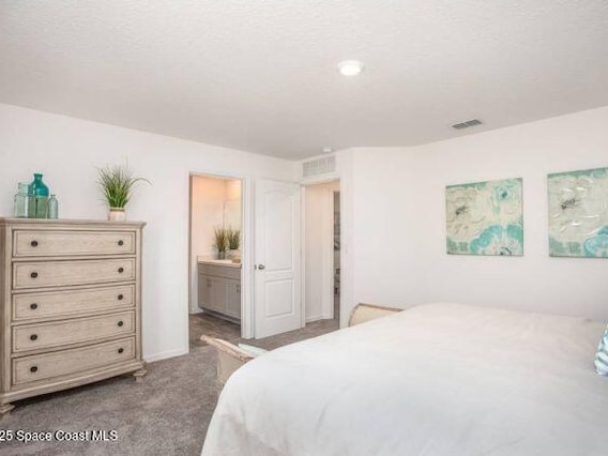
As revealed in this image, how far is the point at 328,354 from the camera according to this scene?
5.03 feet

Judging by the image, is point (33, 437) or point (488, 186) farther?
point (488, 186)

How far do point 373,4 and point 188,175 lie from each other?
9.34ft

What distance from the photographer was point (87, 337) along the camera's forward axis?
280 centimetres

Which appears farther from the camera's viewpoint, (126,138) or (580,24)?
(126,138)

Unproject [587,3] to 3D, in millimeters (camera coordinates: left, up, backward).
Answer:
(-1335, 1057, -1599)

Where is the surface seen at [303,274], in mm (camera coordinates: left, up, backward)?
(5, -664, -4927)

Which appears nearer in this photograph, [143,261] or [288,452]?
[288,452]

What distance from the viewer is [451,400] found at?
112cm

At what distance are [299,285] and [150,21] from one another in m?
3.68

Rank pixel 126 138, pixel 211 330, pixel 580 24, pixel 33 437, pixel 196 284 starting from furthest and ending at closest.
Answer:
1. pixel 196 284
2. pixel 211 330
3. pixel 126 138
4. pixel 33 437
5. pixel 580 24

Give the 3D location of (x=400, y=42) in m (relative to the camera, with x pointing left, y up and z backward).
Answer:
(-0.54, 1.04, -1.91)

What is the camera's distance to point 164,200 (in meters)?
3.73

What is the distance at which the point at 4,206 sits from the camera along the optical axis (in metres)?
2.85

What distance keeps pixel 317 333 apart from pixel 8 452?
3.13 meters

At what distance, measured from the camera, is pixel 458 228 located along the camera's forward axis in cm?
378

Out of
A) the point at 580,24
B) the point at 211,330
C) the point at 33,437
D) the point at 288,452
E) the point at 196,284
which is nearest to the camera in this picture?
the point at 288,452

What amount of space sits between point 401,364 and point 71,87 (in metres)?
2.84

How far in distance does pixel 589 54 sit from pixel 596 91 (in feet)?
2.42

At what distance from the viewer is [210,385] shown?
2952mm

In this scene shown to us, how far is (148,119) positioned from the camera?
3.20m

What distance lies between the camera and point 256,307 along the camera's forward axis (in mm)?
4382

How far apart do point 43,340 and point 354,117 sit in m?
3.07
